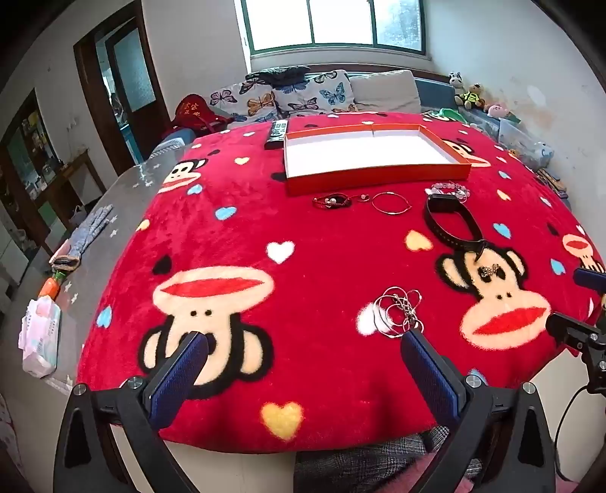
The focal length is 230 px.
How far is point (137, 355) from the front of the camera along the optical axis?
6.98 inches

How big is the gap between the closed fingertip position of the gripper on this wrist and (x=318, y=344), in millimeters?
56

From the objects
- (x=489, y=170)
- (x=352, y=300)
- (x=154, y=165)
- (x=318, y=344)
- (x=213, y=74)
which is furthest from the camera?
(x=213, y=74)

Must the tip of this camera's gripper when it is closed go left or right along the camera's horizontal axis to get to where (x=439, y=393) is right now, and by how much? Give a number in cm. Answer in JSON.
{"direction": "right", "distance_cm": 5.2}

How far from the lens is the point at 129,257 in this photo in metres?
0.27

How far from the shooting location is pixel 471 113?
4.313ft

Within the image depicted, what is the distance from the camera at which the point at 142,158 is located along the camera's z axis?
2131mm

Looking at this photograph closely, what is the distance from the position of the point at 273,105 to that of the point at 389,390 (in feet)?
6.20

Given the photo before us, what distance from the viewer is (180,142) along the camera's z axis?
44.86 inches

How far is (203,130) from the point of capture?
4.341 ft

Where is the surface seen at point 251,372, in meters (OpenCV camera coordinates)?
(-0.041, 0.086, 0.166)

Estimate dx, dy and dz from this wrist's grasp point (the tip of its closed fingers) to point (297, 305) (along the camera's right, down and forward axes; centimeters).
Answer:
(-0.5, 0.2, 7.1)

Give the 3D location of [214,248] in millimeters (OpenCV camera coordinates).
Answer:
(-104, -17, 259)

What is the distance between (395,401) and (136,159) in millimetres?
3164

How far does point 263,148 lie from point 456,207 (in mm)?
380

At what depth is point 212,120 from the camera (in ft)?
4.39

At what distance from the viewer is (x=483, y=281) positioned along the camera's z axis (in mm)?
189

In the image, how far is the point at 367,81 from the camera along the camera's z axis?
1374 mm

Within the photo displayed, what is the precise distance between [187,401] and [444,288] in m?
0.25

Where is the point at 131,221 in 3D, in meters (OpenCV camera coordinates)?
(-0.322, -0.079, 0.346)

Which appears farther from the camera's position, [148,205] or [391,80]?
[391,80]

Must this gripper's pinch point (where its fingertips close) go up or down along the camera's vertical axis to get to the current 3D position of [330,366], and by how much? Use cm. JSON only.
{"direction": "down", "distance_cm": 4.3}

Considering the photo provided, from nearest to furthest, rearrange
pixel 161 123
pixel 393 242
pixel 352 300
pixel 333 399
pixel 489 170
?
pixel 333 399 < pixel 352 300 < pixel 393 242 < pixel 489 170 < pixel 161 123

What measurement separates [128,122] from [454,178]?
3105 mm

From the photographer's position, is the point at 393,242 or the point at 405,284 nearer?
the point at 405,284

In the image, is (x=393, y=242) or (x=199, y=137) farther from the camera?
(x=199, y=137)

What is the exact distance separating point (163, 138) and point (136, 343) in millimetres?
1701
